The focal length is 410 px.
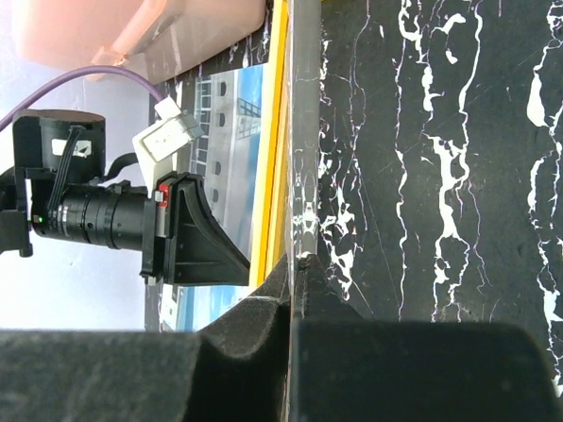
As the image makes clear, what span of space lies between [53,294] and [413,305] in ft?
2.349

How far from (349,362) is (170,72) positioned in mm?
658

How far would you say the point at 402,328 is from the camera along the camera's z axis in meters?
0.033

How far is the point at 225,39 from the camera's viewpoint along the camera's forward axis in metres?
0.472

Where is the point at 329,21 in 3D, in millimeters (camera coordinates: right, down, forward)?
(41, -160, 343)

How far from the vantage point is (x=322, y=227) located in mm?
345

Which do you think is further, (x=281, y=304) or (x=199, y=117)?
(x=199, y=117)

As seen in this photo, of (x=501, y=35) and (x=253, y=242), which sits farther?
(x=253, y=242)

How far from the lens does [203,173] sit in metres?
0.567

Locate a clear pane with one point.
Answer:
[303, 125]

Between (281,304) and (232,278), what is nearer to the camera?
(281,304)

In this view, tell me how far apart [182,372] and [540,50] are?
23.1 cm

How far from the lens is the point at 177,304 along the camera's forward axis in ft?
2.138

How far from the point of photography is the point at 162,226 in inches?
14.65

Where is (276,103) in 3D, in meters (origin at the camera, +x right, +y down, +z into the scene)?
(-0.004, -0.102, 0.392)

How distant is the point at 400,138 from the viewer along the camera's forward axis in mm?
272

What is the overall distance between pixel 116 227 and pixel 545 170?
0.337 metres

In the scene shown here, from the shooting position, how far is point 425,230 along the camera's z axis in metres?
0.252
